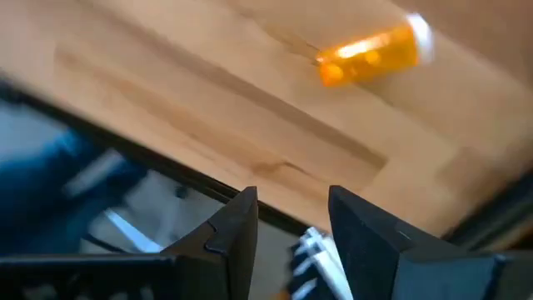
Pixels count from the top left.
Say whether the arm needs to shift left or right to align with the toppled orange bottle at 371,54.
right
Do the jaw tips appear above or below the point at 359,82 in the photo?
below
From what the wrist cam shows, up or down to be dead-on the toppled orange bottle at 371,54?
up
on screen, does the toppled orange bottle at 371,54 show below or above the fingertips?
above
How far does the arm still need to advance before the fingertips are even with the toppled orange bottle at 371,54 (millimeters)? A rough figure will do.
92 millimeters
